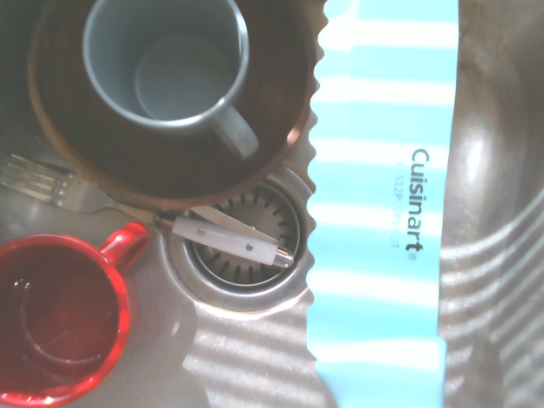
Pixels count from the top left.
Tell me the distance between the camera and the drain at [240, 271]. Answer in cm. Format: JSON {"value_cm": 39.8}
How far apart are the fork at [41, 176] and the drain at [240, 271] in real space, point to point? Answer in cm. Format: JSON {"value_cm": 15.6}
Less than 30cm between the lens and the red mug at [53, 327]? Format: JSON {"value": false}
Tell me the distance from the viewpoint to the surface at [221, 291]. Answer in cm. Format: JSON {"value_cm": 37.3}
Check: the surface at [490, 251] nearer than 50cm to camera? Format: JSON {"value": true}
